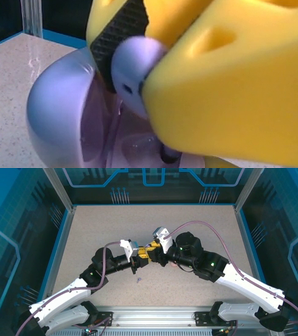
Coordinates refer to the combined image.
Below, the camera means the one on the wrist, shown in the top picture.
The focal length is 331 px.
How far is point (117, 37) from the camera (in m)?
0.066
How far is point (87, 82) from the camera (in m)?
0.064
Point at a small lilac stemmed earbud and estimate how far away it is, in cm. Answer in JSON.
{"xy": [132, 68], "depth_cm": 5.6}
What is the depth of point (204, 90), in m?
0.047
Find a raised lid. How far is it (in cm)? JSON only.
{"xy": [62, 117], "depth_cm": 5.9}
